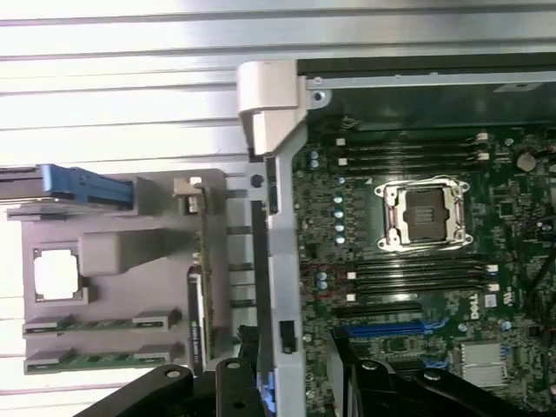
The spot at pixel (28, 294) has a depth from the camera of 36.0 centimeters.
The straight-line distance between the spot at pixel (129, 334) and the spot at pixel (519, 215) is 43.4 centimeters.
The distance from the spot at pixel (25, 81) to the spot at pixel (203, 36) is 20.2 centimeters.
